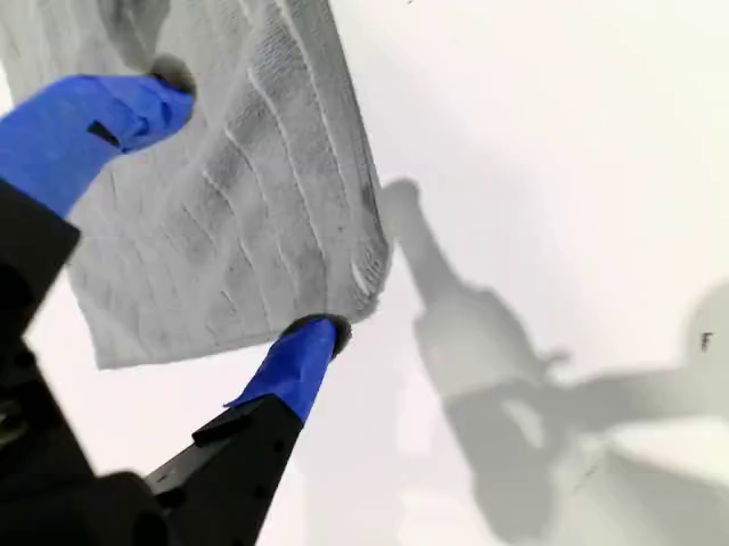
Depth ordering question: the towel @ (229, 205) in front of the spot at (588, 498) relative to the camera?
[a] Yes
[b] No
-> [b]
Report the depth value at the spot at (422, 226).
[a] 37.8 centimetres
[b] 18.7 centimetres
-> [b]
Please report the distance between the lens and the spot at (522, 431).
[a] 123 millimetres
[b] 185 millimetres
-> [b]
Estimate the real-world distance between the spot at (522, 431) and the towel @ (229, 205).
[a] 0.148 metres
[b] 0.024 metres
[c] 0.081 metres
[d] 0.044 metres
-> [a]
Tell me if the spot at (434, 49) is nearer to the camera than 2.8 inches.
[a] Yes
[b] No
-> [b]
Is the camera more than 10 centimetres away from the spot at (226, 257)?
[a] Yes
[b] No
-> [a]
